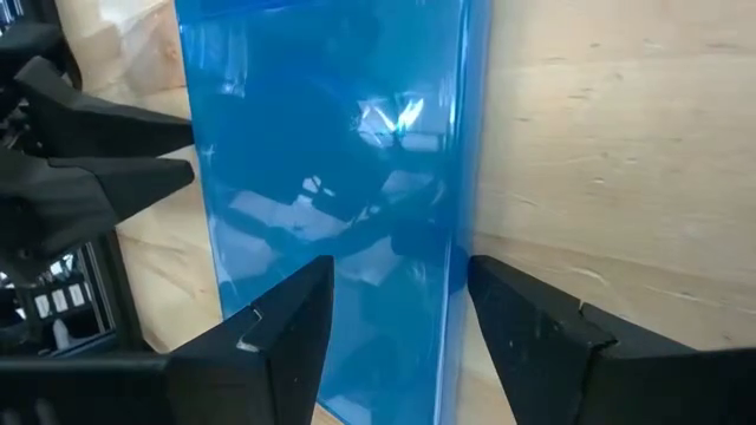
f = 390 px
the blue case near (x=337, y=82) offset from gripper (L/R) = Left by 0.9 in.
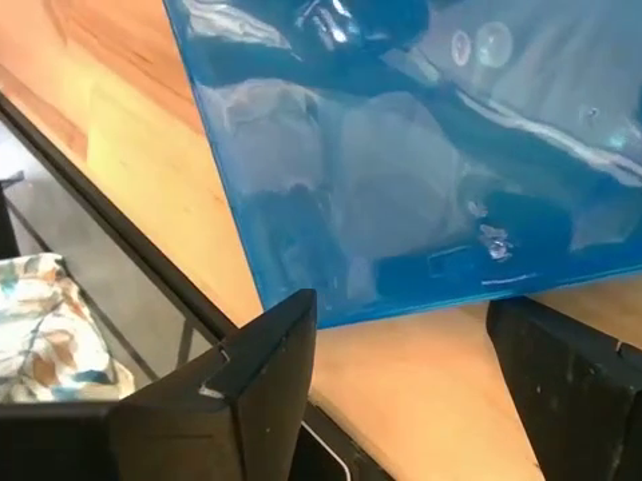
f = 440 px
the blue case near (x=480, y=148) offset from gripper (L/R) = Right by 0.5 in.
